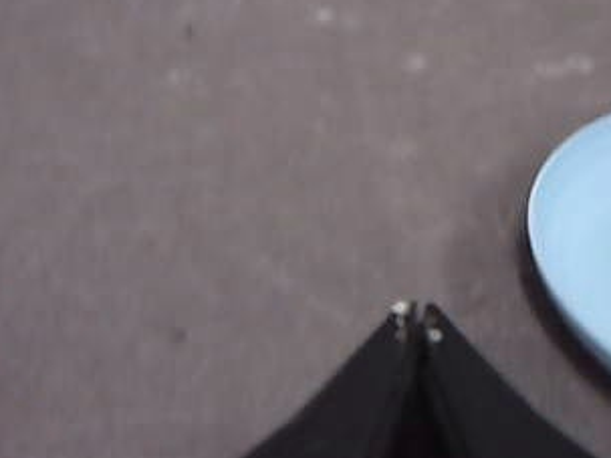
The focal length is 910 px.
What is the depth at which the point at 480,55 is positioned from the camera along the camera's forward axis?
0.464 metres

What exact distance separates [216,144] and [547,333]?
17.3cm

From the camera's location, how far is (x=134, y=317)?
12.36 inches

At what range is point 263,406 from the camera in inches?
11.00

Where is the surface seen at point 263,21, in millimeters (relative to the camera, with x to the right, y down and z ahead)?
(-24, -116, 508)

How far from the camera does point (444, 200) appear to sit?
36.0 cm

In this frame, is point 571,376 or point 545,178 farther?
point 545,178

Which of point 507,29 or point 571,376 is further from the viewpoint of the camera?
point 507,29

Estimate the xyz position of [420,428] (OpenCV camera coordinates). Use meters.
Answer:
(0.014, 0.025, 0.115)

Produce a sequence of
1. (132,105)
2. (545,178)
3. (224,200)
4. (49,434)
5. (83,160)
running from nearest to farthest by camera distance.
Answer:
(49,434) < (545,178) < (224,200) < (83,160) < (132,105)

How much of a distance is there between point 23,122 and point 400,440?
35.3cm

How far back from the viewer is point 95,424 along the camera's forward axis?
27.8cm

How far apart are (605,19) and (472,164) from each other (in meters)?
0.177

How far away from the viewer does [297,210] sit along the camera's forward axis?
36.0 cm

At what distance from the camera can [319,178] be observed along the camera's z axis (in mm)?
378

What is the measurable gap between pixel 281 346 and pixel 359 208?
3.16 inches

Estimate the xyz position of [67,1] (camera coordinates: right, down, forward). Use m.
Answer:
(-0.135, -0.131, 0.536)

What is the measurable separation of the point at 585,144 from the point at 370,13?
0.204 m

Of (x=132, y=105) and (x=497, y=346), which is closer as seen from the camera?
(x=497, y=346)

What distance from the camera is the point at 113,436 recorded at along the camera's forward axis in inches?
10.79

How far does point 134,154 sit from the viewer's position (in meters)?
0.398

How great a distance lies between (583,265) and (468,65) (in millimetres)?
170

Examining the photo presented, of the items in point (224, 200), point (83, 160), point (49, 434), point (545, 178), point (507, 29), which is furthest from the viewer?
point (507, 29)
